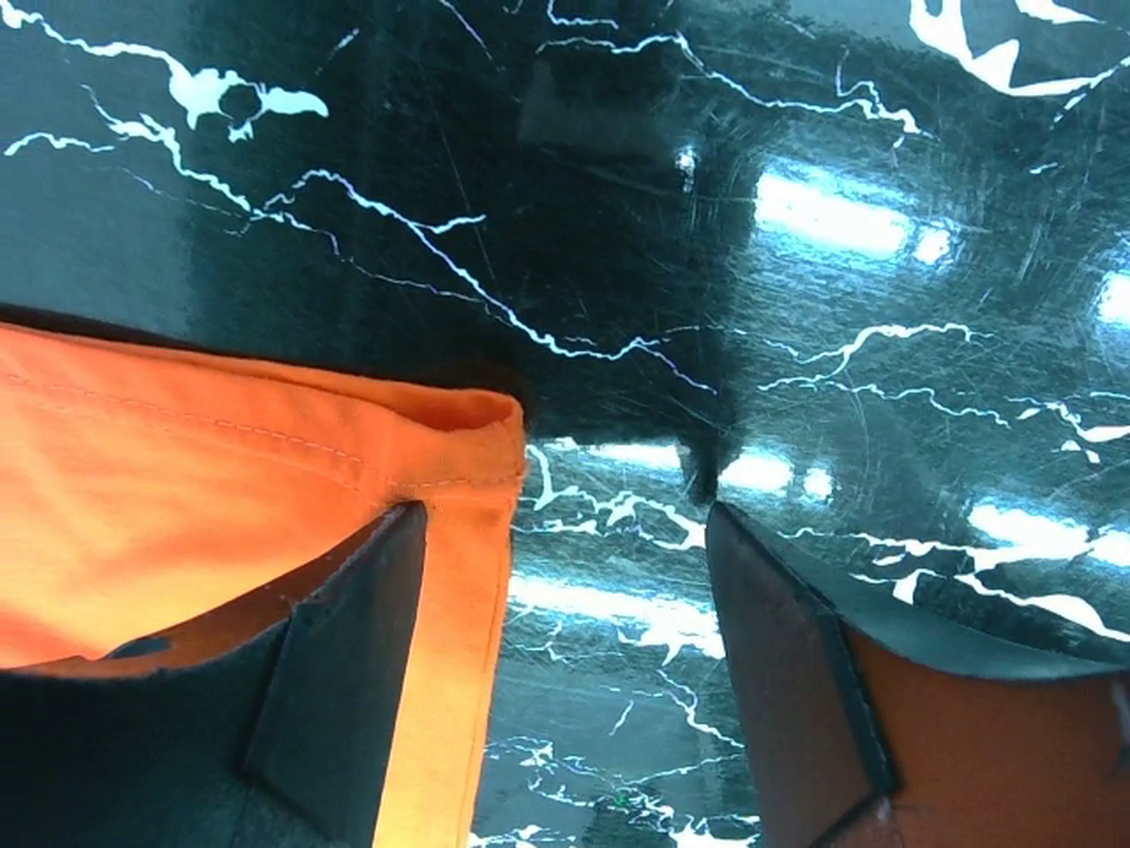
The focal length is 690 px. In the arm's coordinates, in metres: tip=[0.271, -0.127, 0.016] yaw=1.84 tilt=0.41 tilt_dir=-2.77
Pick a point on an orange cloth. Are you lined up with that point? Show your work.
Orange cloth: pixel (173, 477)
Going straight down, the gripper lands at: (565, 500)
Error right in the picture ≈ -0.087 m
Error up in the picture ≈ 0.007 m
Picture right, in the arm's axes = (cos(yaw), sin(yaw)) = (cos(1.84), sin(1.84)) = (-0.266, 0.964)
Picture up, in the arm's axes = (-sin(yaw), cos(yaw)) = (-0.964, -0.266)
Move = error right * picture right + error up * picture up = -0.087 * (-0.266, 0.964) + 0.007 * (-0.964, -0.266) = (0.016, -0.086) m
Target = tip + move = (0.271, -0.127) + (0.016, -0.086) = (0.287, -0.213) m
Length of the move = sqrt(0.016^2 + (-0.086)^2) = 0.087 m
Lined up (within 0.02 m)? 0.087 >= 0.02, so no
